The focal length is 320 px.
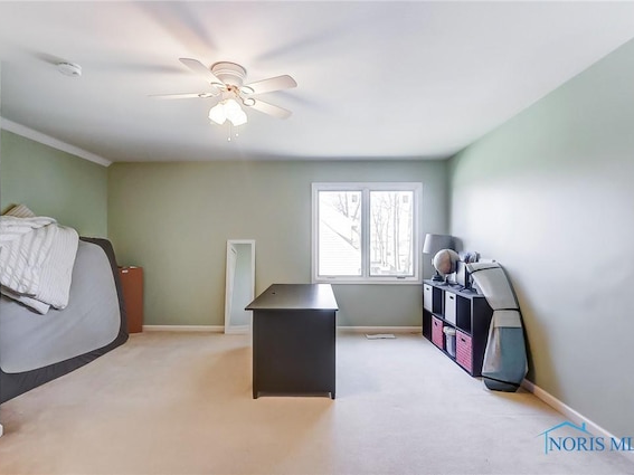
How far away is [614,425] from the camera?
202 centimetres

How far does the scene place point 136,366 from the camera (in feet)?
10.6

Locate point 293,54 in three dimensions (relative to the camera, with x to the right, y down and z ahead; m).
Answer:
(-0.15, -1.13, 1.96)

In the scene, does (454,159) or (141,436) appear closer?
(141,436)

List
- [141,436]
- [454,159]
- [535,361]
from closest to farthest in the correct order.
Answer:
[141,436] < [535,361] < [454,159]

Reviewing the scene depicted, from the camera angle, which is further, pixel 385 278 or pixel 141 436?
pixel 385 278

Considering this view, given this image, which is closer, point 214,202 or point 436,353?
point 436,353

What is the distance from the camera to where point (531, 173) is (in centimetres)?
279

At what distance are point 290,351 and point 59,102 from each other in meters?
2.85

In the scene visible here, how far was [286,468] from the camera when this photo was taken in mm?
1780

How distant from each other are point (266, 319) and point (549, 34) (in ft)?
8.59

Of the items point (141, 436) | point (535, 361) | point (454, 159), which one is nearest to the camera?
point (141, 436)

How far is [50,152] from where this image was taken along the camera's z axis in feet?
11.9

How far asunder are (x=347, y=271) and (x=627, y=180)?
3.19 metres

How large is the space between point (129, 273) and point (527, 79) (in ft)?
15.9

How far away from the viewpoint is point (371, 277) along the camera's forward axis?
184 inches

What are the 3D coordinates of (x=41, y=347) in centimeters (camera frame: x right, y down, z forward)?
(-255, 102, 286)

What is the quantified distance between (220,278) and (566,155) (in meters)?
4.10

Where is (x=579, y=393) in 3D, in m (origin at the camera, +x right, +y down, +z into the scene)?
(1.81, 1.08, 2.28)

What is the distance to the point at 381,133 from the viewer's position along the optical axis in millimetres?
3485

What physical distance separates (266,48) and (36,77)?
1.75 meters

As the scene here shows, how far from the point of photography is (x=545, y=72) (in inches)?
88.4

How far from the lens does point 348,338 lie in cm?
430
